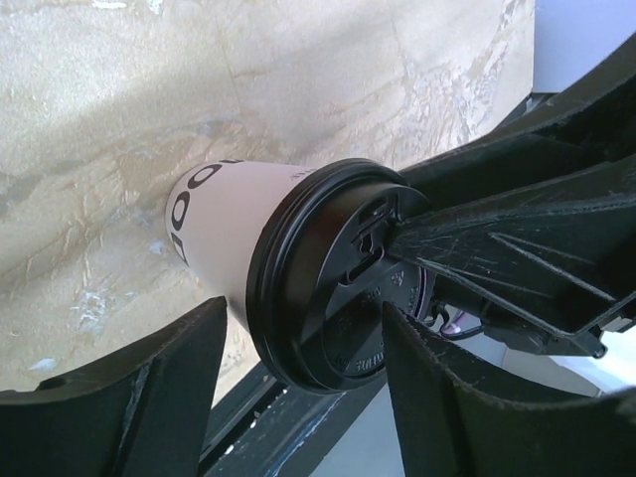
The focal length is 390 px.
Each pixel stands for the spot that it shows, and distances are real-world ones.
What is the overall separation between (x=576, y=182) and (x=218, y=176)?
0.464 ft

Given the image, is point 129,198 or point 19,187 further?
point 129,198

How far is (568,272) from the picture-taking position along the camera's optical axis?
0.135 metres

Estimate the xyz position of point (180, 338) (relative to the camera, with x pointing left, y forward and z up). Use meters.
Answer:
(0.037, 0.099, -0.025)

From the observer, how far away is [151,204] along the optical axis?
198 millimetres

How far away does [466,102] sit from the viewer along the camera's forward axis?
14.63 inches

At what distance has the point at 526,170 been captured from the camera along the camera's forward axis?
0.159 m

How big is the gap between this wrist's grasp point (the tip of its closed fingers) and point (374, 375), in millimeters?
39

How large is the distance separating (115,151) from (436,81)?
263 mm

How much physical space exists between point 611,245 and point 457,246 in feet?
0.169

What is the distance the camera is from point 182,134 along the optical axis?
0.653 feet

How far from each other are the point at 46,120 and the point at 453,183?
0.173m

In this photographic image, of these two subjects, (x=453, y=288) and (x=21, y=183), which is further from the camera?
(x=453, y=288)

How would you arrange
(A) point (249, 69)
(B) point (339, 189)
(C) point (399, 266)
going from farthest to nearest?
(A) point (249, 69), (C) point (399, 266), (B) point (339, 189)

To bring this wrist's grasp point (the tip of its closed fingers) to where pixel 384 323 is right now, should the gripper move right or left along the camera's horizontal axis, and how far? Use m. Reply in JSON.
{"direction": "right", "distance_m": 0.029}

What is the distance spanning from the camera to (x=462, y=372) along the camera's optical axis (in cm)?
8.0

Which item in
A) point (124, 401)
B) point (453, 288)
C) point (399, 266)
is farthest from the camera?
point (453, 288)

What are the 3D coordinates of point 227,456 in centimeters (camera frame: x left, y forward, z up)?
(7.3, 28.7, -16.1)

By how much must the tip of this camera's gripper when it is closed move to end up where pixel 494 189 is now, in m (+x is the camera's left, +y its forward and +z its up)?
(-0.081, 0.018, 0.047)

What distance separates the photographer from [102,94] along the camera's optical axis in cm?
17.0

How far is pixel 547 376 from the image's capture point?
1.657 ft

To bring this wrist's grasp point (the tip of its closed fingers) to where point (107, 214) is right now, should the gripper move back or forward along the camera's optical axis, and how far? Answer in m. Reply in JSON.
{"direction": "forward", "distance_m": 0.038}

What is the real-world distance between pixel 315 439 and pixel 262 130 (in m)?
0.276

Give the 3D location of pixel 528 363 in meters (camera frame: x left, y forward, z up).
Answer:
(-0.277, 0.523, -0.165)

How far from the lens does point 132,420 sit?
0.233 feet

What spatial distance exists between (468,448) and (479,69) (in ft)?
1.274

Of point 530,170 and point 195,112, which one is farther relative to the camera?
point 195,112
